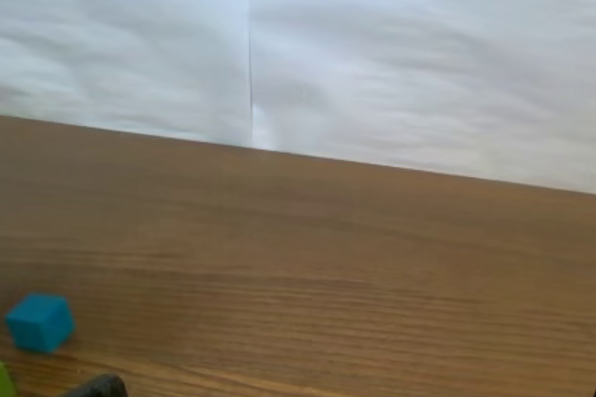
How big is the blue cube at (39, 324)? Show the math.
True size ≈ 4.0 cm
Opposite edges: (39, 293), (39, 352)
Apparent size = 352 - 293 = 59 px
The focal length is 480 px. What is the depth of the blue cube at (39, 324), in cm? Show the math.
Depth = focal length * true size / apparent size = 480 * 4.0 / 59 = 32.5 cm
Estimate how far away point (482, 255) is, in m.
0.47
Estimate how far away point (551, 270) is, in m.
0.46
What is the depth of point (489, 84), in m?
0.56
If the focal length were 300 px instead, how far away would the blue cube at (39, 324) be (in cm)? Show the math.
Depth = focal length * true size / apparent size = 300 * 4.0 / 59 = 20.3 cm
